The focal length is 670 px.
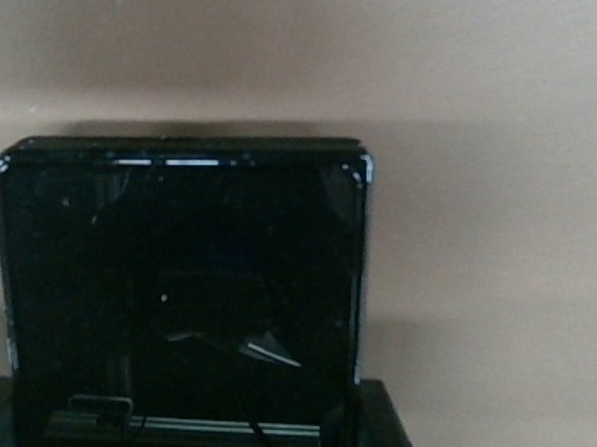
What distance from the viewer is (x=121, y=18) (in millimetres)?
138

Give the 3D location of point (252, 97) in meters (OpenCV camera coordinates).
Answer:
(-0.010, -0.028, 0.146)

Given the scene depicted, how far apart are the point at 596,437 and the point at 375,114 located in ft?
0.35

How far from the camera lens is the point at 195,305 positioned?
130 millimetres

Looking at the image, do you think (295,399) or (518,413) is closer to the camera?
(295,399)

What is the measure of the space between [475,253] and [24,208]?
0.10 meters

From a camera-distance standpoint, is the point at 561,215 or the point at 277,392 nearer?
the point at 277,392

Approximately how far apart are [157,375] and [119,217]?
3.4 centimetres

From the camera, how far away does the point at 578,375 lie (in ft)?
0.59

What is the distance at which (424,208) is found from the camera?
0.523 ft

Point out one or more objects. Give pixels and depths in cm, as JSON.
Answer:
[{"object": "black phone", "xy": [183, 281], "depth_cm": 12.8}]

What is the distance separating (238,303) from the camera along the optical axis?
13.0 cm

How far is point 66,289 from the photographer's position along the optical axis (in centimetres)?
12.8

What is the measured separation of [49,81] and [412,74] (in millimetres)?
81

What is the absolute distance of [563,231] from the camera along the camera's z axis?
0.537 ft

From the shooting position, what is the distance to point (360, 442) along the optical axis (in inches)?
5.51

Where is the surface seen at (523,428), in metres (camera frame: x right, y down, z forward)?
(0.058, 0.053, 0.185)

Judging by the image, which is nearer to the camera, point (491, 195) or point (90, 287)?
point (90, 287)
